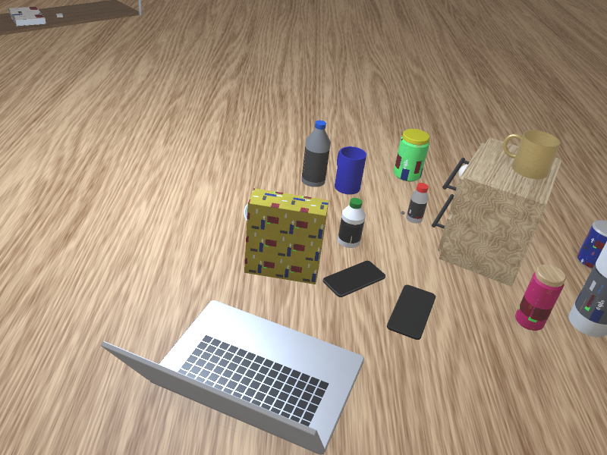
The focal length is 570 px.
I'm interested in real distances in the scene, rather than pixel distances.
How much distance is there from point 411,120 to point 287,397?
1331mm

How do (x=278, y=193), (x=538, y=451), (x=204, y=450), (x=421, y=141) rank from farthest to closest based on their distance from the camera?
1. (x=421, y=141)
2. (x=278, y=193)
3. (x=538, y=451)
4. (x=204, y=450)

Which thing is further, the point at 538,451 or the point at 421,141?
the point at 421,141

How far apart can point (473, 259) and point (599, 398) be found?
16.04 inches

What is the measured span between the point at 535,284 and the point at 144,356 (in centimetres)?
80.9

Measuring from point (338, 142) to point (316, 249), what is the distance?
0.719 m

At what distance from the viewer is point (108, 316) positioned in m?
1.175

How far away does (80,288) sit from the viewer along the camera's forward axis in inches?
48.49

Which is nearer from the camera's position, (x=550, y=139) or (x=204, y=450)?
(x=204, y=450)

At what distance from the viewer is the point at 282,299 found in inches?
49.85

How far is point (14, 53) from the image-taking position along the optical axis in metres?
2.223

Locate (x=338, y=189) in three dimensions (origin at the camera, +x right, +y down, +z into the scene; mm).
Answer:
(101, -110, 1647)

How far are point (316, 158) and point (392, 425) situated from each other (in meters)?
0.799

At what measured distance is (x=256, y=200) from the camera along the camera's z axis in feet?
4.010

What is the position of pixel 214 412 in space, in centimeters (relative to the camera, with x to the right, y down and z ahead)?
(-15.8, 32.7, 101.8)

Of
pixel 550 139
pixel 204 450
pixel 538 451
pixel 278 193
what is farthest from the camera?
pixel 550 139

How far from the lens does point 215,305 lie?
1.215 m

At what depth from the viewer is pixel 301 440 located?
89.6 cm

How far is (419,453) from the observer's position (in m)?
0.992

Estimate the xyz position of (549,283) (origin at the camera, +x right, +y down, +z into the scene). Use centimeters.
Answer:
(50.8, 11.7, 118.5)

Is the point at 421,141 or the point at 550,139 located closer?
the point at 550,139

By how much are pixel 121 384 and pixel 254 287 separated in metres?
0.364

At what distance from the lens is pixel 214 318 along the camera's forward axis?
1.183 meters
